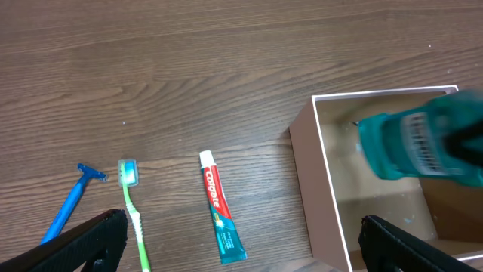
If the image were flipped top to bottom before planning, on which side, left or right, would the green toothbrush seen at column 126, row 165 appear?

left

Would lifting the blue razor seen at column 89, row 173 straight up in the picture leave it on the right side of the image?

no

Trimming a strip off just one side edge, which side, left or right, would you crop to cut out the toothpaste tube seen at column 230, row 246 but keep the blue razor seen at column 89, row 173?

right

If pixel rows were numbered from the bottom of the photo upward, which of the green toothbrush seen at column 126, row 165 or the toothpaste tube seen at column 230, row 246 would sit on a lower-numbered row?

the toothpaste tube

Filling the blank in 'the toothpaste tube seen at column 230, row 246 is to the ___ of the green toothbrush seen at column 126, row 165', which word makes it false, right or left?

left

